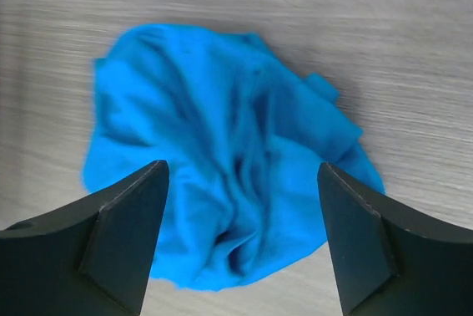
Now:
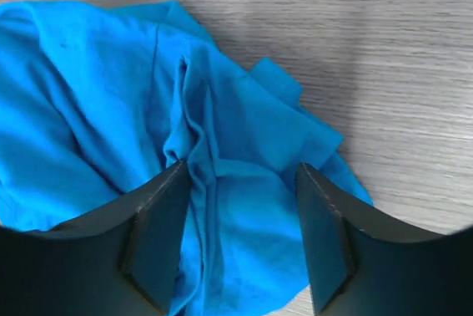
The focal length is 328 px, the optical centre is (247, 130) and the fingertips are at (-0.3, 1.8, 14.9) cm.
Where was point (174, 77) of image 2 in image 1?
[250, 80]
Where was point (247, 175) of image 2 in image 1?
[292, 150]
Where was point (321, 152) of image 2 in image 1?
[347, 141]
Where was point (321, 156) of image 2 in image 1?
[346, 144]
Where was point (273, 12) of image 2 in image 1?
[320, 46]
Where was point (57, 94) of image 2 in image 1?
[175, 82]
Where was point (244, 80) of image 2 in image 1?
[298, 86]
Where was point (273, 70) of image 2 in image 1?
[320, 81]
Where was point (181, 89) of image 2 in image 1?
[253, 89]
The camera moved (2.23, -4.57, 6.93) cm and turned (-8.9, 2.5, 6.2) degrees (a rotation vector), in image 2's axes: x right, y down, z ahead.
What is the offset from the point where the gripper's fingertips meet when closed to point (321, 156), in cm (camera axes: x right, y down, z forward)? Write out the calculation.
In image 1: (346, 144)
Lens distortion: small
With the camera's turn undone = (346, 144) rotated by (8.9, -2.5, -6.2) degrees = (329, 83)
Shift in y = 83 - 156 = -73 px
Pixels from centre = 83 - 130 = -47 px
Depth = (focal length * move down - pixels from centre * move ahead) / shift = (328 * (-4.57) - (-47) * 6.93) / (-73) = (-1498.96 - (-325.71)) / (-73) = -1173.25 / (-73) = 16.1 cm
Right of the camera = (x - centre x) * depth / focal length = (321 - 247) * 16.1 / 328 = 3.6 cm
Down from the camera = (y - centre y) * depth / focal length = (156 - 130) * 16.1 / 328 = 1.3 cm
Offset = (right, down, depth) - fingertips = (3.6, 1.3, 16.1) - (-0.3, 1.8, 14.9) = (3.9, -0.5, 1.2) cm
Is that point where the fingertips would close? maybe
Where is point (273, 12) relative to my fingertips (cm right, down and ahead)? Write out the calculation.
In image 1: (320, 46)
Lens distortion: small
With the camera's turn undone = (320, 46) rotated by (8.9, -2.5, -6.2) degrees = (296, -17)
Shift in y = -17 - 12 = -29 px
Pixels from centre = -17 - 130 = -147 px
Depth = (focal length * move down - pixels from centre * move ahead) / shift = (328 * (-4.57) - (-147) * 6.93) / (-29) = (-1498.96 - (-1018.71)) / (-29) = -480.25 / (-29) = 16.6 cm
Right of the camera = (x - centre x) * depth / focal length = (273 - 247) * 16.6 / 328 = 1.3 cm
Down from the camera = (y - centre y) * depth / focal length = (12 - 130) * 16.6 / 328 = -6.0 cm
Offset = (right, down, depth) - fingertips = (1.3, -6.0, 16.6) - (-0.3, 1.8, 14.9) = (1.6, -7.8, 1.7) cm
Is that point where the fingertips would close? no
